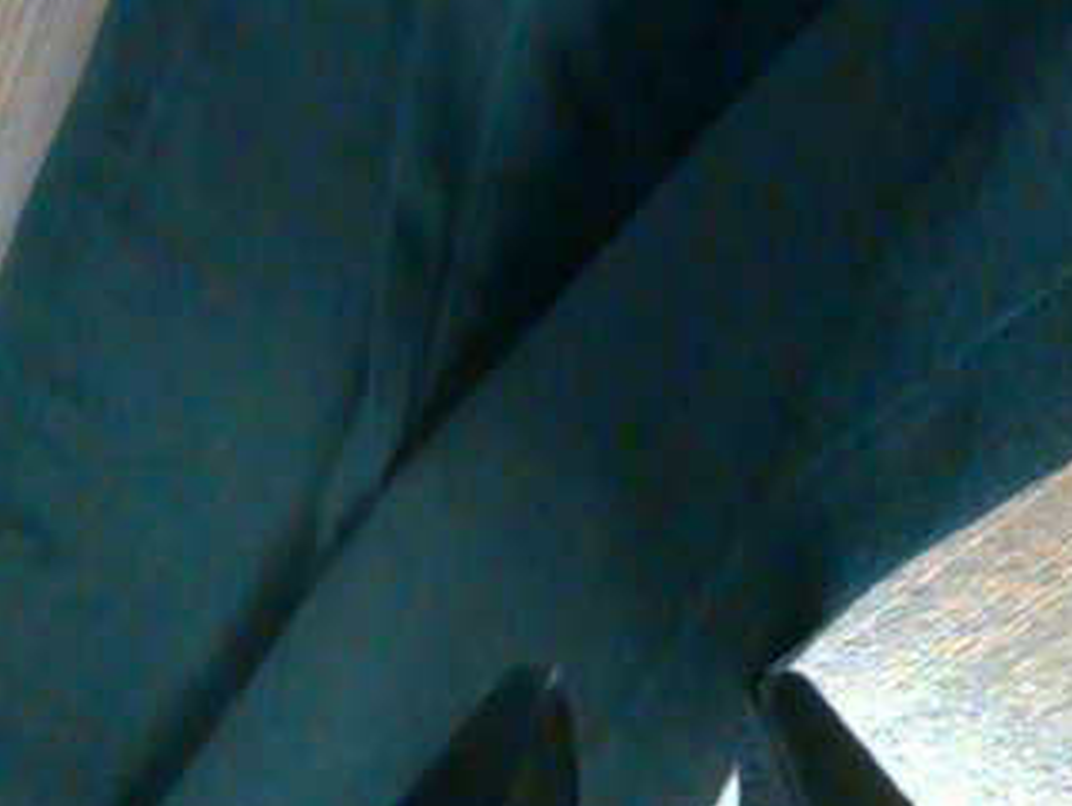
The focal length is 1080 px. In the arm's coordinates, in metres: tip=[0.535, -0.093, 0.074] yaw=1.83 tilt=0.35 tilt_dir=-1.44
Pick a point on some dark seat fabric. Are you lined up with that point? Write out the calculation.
Dark seat fabric: pixel (740, 108)
Going straight down, the gripper lands at: (820, 393)
Offset right in the image ≈ -0.014 m
Offset up in the image ≈ 0.039 m
Image right, in the arm's axes = (cos(yaw), sin(yaw)) = (cos(1.83), sin(1.83)) = (-0.256, 0.967)
Image up, in the arm's axes = (-sin(yaw), cos(yaw)) = (-0.967, -0.256)
Move = offset right · image right + offset up · image up = -0.014 · (-0.256, 0.967) + 0.039 · (-0.967, -0.256) = (-0.034, -0.024) m
New position = tip + move = (0.535, -0.093) + (-0.034, -0.024) = (0.501, -0.117) m
Length of the move = √((-0.034)² + (-0.024)²) = 0.042 m
Lined up (within 0.02 m)? 0.042 ≥ 0.02, so no
